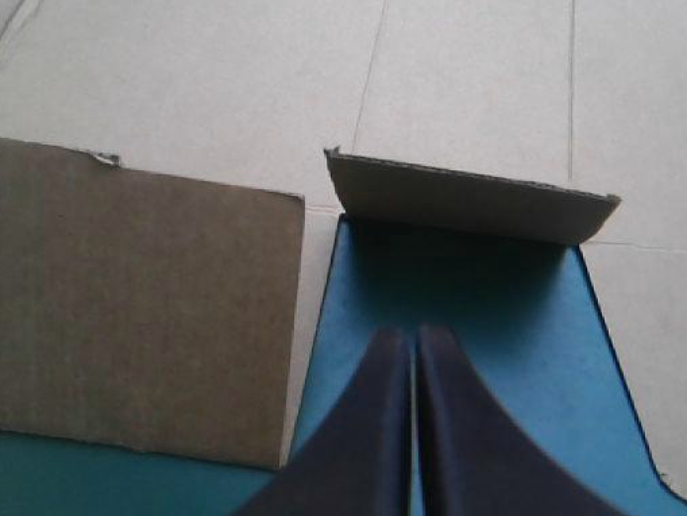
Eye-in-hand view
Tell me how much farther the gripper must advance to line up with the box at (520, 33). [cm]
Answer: 25.4 cm.
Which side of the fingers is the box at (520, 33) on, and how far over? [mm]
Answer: Right: 60 mm.
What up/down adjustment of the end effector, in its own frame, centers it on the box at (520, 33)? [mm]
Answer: Up: 31 mm.
